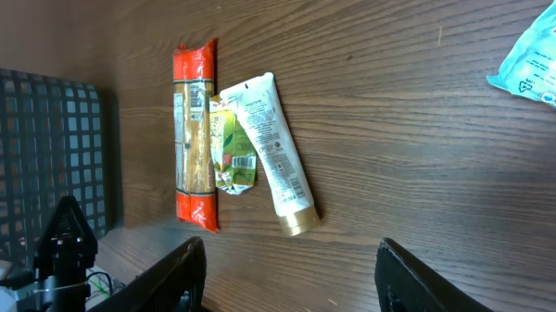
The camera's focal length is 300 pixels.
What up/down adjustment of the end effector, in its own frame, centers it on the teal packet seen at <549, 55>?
3.9 centimetres up
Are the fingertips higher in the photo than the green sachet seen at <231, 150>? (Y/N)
N
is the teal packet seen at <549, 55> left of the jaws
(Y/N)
N
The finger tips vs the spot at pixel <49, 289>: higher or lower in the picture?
Higher
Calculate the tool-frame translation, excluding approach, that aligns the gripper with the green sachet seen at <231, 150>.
8.2 centimetres to the left; 11.0 centimetres down
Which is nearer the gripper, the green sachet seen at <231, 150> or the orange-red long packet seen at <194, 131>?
The green sachet
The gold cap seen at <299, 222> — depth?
35.0 centimetres
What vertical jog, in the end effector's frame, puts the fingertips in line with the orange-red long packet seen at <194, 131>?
10.8 centimetres down
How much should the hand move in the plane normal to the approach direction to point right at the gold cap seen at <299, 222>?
1.1 centimetres to the right; 15.7 centimetres down
